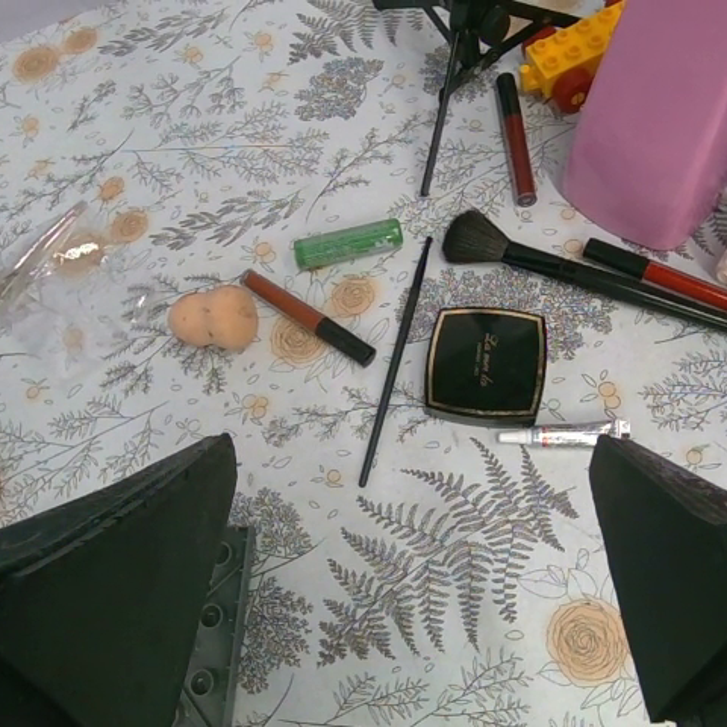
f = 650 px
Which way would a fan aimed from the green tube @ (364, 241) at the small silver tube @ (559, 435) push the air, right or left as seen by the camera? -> right
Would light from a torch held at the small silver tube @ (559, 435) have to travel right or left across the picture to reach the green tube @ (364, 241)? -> left
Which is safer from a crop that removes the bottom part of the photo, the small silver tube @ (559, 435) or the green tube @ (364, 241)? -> the green tube
